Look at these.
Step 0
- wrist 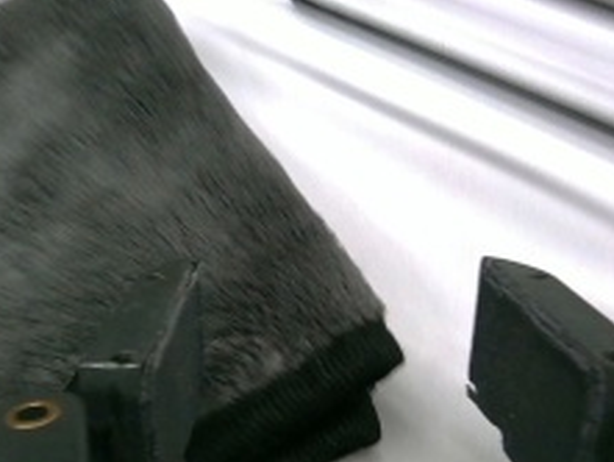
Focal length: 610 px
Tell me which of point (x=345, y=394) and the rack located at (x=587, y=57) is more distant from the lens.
The rack located at (x=587, y=57).
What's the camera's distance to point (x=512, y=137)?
About 6.6 in.
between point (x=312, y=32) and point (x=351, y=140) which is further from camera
Point (x=312, y=32).
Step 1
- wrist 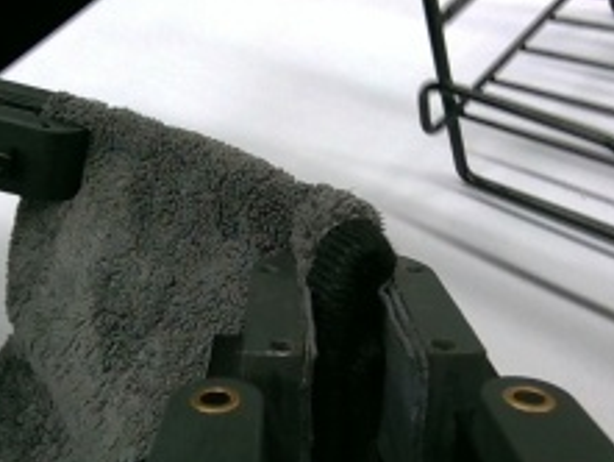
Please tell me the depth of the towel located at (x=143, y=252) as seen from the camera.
About 6.4 in.
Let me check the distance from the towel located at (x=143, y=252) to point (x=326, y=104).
About 5.7 in.
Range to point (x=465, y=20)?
About 11.4 in.
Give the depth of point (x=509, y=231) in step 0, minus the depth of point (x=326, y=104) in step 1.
-5.1 in.
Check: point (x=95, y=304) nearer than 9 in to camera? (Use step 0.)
Yes.
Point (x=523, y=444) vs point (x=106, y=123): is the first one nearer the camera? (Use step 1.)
Yes.
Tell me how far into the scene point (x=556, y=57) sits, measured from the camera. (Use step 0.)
About 7.3 in.
